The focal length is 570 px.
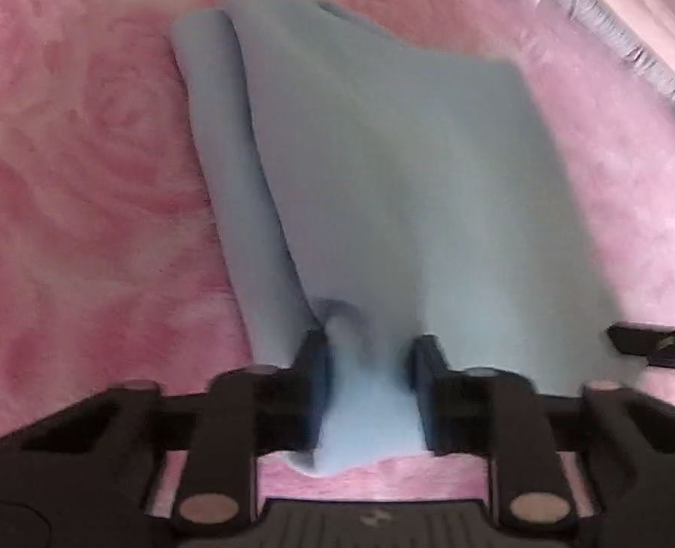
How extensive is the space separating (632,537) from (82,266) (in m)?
0.17

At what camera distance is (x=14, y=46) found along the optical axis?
0.18 metres

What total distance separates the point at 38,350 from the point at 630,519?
6.09 inches

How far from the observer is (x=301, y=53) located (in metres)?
0.20

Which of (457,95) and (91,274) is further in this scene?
(457,95)

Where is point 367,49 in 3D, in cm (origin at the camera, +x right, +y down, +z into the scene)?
(1.3, -10.2, 24.1)

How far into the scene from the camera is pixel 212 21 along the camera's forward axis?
22.4cm

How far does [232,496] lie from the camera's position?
6.7cm

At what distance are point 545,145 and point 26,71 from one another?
0.28m

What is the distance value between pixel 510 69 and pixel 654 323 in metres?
0.28

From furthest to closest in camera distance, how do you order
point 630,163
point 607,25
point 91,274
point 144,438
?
point 607,25 → point 630,163 → point 91,274 → point 144,438

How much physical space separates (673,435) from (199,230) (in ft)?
0.57

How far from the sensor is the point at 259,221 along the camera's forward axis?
19.0cm

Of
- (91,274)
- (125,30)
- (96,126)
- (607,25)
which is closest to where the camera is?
(91,274)

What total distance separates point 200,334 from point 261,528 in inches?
5.24

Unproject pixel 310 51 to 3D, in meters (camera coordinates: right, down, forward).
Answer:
(-0.011, -0.088, 0.212)

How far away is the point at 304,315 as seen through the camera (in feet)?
0.58

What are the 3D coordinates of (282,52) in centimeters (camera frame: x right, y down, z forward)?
(-2.2, -8.4, 20.1)

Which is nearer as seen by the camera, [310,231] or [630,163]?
[310,231]

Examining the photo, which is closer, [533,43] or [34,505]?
[34,505]

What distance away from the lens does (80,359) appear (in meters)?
0.16

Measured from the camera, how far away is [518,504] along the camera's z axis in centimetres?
6.3

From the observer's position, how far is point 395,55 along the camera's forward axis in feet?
0.83
